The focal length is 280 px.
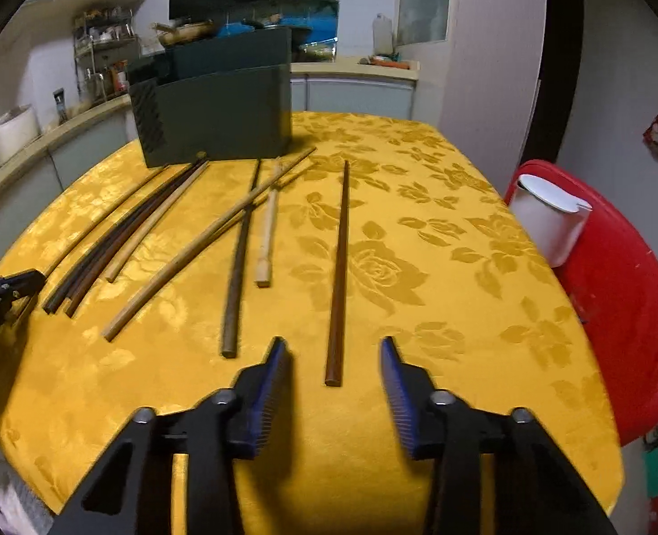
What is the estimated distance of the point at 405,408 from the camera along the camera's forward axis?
0.074 metres

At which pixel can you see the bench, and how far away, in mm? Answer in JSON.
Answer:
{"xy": [448, 298], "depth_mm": 157}

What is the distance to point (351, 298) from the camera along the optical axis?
0.510 ft

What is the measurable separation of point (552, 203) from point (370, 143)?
324mm

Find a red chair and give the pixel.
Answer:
(627, 298)

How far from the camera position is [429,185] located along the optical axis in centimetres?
27.0

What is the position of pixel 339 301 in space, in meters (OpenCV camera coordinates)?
(0.006, 0.018, 0.150)

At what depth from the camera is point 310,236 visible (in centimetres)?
19.6

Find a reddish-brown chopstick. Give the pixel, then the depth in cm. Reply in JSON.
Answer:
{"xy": [339, 271], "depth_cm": 16.8}

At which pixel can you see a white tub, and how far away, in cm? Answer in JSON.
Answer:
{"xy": [547, 217], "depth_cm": 36.1}

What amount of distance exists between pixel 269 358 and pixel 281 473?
0.049 metres

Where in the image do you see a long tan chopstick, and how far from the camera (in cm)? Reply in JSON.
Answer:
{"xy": [190, 250], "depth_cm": 17.4}

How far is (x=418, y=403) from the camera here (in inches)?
2.93

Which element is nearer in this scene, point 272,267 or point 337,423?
point 337,423

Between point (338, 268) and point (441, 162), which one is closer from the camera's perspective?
point (338, 268)

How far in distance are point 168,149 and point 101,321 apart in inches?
10.31

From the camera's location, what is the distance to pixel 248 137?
291 millimetres

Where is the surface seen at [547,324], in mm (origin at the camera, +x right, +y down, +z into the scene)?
(147, 37, 140)

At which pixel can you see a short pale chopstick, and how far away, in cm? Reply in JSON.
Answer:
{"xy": [266, 234], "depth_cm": 19.1}

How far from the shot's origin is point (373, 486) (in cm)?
8.3

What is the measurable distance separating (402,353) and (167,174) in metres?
0.333

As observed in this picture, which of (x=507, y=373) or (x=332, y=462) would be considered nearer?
(x=332, y=462)

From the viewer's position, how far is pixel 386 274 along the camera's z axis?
17.0 centimetres
